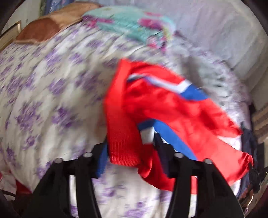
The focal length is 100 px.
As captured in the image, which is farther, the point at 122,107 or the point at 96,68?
the point at 96,68

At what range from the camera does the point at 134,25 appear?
0.320m

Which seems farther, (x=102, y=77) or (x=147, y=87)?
(x=102, y=77)

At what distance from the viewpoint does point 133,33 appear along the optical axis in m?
0.341

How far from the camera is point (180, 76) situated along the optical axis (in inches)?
12.94

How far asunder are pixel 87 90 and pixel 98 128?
8.3 centimetres

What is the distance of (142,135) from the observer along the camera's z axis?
11.8cm

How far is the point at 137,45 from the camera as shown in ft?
1.084

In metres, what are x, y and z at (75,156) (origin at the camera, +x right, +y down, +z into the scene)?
(-0.087, 0.070, 0.126)

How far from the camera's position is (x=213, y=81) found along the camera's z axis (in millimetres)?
316

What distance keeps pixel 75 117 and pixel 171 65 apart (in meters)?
0.344

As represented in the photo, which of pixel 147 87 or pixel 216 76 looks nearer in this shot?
pixel 147 87

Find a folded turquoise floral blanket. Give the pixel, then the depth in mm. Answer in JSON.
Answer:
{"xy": [132, 23], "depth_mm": 316}

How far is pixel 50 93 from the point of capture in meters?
0.155

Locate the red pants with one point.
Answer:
(167, 109)

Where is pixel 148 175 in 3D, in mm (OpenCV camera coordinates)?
(19, 80, 107)

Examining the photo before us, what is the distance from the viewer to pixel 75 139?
0.139 meters

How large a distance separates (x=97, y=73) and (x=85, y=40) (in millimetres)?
173

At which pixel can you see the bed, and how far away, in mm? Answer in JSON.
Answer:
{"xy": [55, 93], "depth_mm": 159}
